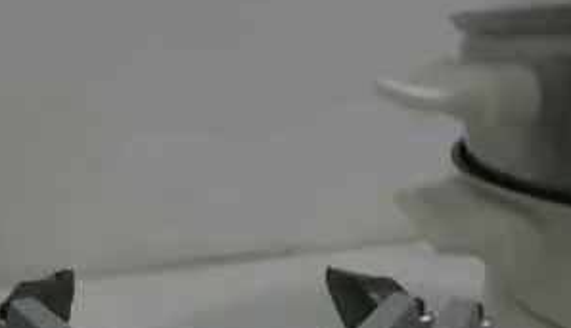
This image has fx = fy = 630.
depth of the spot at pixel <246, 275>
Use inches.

around 23.6 inches

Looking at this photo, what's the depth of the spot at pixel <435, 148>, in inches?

around 25.5 inches

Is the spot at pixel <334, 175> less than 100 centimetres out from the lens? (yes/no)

yes

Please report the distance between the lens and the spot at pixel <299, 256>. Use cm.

around 63.5 centimetres

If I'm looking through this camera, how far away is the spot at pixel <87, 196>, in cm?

around 61.2 centimetres

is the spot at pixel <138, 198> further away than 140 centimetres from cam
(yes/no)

no

